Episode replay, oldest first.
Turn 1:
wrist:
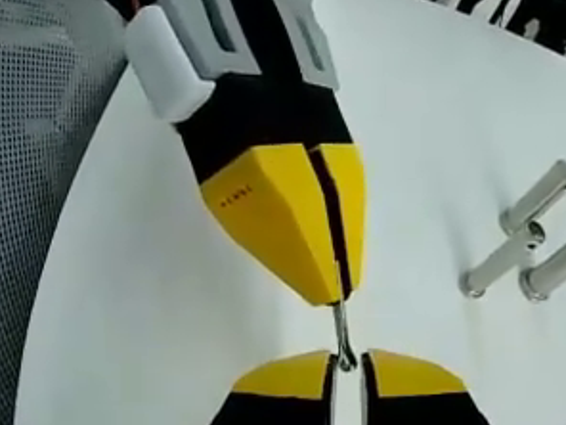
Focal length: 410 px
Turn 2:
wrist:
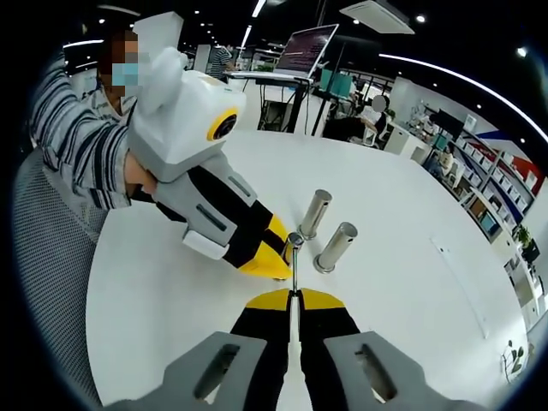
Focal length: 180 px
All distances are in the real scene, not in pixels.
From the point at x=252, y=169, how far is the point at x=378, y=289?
Approximately 278 mm

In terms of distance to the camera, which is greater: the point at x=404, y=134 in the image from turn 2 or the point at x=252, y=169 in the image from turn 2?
The point at x=404, y=134 in the image from turn 2

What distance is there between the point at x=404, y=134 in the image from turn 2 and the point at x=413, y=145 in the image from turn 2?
Approximately 294 mm

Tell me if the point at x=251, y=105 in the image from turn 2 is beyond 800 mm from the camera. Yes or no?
Yes

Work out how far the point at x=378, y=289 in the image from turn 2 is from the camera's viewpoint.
Approximately 188 mm

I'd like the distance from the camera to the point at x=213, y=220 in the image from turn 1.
Approximately 214 mm

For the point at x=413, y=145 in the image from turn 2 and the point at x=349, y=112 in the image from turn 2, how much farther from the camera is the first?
Approximately 456 mm

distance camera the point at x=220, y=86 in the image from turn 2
Approximately 86 mm

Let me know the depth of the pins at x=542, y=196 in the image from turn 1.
Approximately 225 mm

